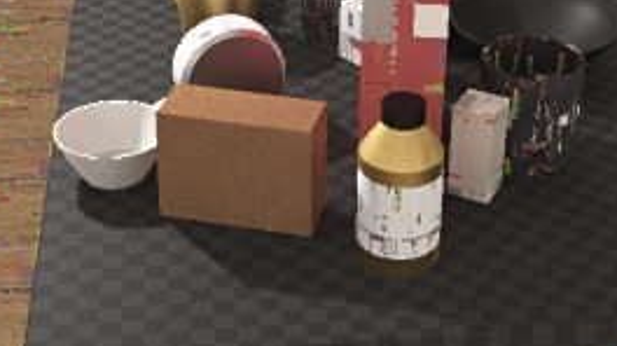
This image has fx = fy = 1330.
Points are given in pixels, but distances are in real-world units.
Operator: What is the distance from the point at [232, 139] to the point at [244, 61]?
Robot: ~14.3cm
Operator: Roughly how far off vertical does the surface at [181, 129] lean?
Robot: ~1 degree
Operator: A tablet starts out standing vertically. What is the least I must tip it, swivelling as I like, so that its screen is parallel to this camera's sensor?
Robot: ~32 degrees
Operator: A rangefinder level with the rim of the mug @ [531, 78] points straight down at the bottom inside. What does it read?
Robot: ~7.9cm
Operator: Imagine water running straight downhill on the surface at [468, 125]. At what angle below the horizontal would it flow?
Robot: ~90 degrees
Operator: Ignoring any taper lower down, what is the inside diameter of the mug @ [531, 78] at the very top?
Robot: ~7.1cm
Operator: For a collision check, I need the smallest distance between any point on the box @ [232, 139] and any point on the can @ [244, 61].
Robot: ~6.9cm
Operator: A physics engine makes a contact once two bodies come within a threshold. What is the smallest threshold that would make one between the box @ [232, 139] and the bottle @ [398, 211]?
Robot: ~3.4cm
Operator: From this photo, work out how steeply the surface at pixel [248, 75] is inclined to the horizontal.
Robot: ~90 degrees
